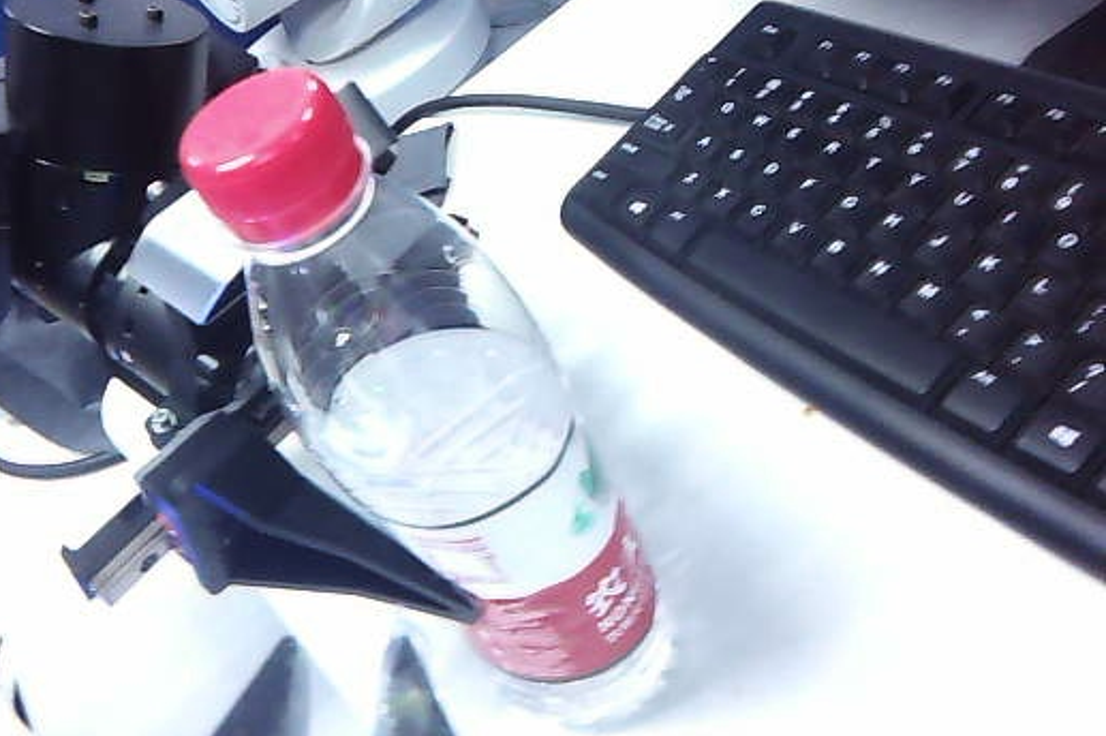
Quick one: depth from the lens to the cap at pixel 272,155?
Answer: I'd say 16.6 cm.
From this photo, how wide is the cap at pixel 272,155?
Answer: Best guess: 3.0 cm.
